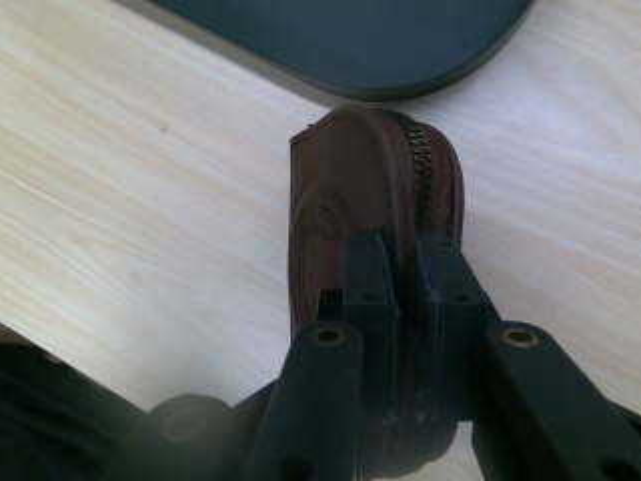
the depth at point [431, 359]?
1) 4.4 cm 2) 23.2 cm 3) 7.7 cm 4) 13.3 cm
Answer:
3) 7.7 cm
What depth would a depth sensor at the camera report for the pouch @ [355, 189]?
1) 2.8 cm 2) 7.5 cm 3) 4.5 cm 4) 12.3 cm
Answer:
4) 12.3 cm
is point [319, 67] closer than 10 cm to the camera
1) Yes 2) No
Answer:
2) No
